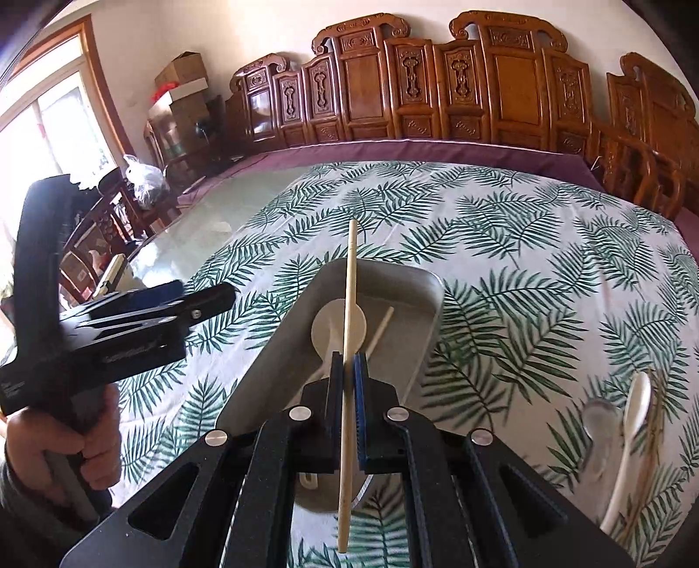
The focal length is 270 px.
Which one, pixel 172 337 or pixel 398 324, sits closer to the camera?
pixel 172 337

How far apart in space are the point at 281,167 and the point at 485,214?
3.341 feet

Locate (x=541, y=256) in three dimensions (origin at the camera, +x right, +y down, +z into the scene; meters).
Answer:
(0.246, -0.049, 0.276)

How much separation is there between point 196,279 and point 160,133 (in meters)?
1.691

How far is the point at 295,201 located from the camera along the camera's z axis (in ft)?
1.712

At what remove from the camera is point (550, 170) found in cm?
64.4

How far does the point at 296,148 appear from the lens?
4.283ft

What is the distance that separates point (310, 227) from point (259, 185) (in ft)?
1.146

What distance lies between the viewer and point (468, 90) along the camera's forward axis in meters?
0.790

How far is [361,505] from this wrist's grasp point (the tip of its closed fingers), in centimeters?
12.3

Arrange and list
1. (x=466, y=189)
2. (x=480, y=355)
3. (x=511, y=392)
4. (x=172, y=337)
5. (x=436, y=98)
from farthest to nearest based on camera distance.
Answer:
(x=436, y=98) > (x=466, y=189) > (x=480, y=355) > (x=511, y=392) > (x=172, y=337)

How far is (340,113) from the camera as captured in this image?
113.2 cm

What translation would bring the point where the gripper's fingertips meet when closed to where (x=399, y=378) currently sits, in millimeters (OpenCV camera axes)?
(43, 35, 94)

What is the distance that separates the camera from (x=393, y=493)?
0.518 ft

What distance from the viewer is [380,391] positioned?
9.4 centimetres

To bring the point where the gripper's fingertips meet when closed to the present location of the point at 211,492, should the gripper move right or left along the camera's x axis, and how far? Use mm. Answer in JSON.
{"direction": "left", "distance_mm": 35}

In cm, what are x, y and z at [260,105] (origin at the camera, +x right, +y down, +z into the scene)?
(-53.9, -116.6, 129.7)

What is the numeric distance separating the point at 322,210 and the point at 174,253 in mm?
362

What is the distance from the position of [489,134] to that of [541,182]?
67.3 cm

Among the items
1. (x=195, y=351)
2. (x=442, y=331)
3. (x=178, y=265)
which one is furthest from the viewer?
(x=178, y=265)

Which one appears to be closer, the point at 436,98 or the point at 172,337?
the point at 172,337

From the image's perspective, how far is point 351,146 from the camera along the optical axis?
1086 millimetres

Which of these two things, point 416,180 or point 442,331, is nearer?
point 442,331

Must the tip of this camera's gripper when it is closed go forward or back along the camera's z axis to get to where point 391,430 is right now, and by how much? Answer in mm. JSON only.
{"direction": "back", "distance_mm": 54}

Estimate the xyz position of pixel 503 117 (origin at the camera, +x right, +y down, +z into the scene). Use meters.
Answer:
(0.634, -0.722, 0.781)

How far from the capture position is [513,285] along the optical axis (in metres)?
0.259

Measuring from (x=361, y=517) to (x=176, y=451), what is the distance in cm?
19.7
